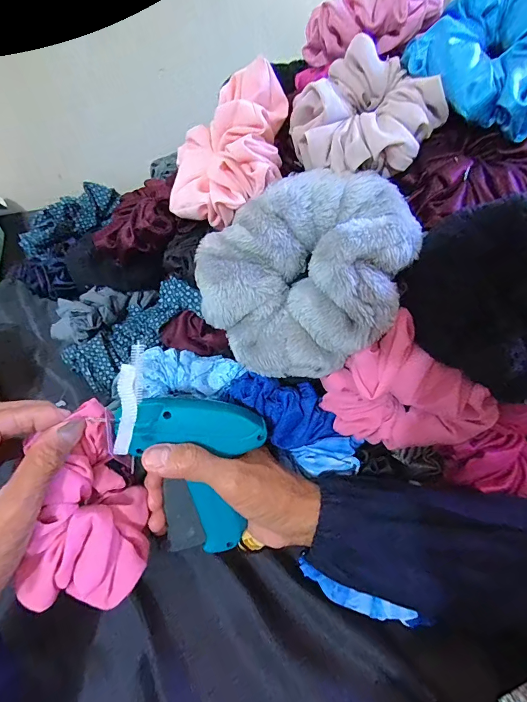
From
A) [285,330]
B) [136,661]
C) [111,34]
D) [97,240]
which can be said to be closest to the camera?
[285,330]

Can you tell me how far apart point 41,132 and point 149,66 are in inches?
7.77

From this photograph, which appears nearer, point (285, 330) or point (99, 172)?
point (285, 330)

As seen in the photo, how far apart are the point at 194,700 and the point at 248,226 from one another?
1.063 feet

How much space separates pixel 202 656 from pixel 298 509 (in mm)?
132

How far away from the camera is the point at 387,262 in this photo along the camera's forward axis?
0.729 feet

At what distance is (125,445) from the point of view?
218 millimetres

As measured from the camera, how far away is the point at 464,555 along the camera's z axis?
0.261 metres

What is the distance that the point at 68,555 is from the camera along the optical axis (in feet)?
0.732

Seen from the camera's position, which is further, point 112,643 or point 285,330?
point 112,643

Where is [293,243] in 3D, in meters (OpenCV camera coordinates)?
(0.020, -0.071, 0.245)

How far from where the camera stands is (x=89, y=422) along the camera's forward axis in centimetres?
24.8

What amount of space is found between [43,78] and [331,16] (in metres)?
0.475

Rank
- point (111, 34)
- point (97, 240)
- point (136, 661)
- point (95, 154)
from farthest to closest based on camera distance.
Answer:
point (95, 154)
point (111, 34)
point (97, 240)
point (136, 661)

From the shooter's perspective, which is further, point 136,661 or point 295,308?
point 136,661

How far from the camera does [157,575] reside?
0.968ft

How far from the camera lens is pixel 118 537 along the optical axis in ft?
0.800

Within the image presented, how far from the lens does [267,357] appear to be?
9.82 inches

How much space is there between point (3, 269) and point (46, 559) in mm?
424

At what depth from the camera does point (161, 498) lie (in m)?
0.271

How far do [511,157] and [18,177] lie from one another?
680 mm

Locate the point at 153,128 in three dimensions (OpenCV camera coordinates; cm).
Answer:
(-18.4, -37.2, 62.4)

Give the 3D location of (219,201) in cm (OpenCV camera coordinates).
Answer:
(-3.1, -10.3, 25.9)
